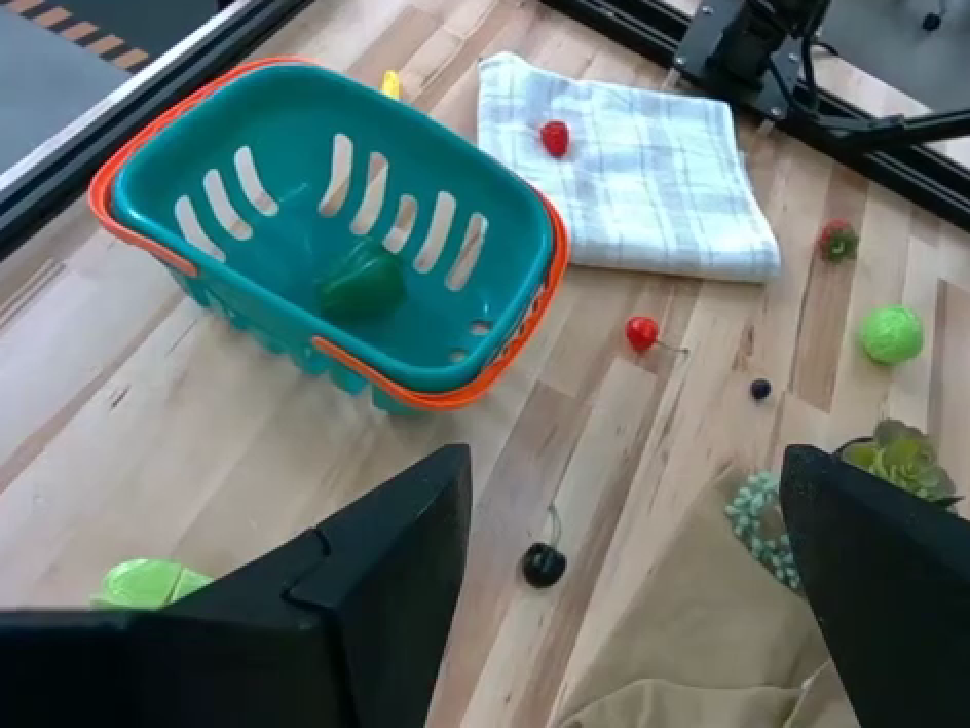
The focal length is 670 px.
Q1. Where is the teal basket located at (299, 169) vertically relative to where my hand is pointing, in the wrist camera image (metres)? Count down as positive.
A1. -0.026

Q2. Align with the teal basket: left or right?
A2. left

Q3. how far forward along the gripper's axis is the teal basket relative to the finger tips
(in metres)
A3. 0.369

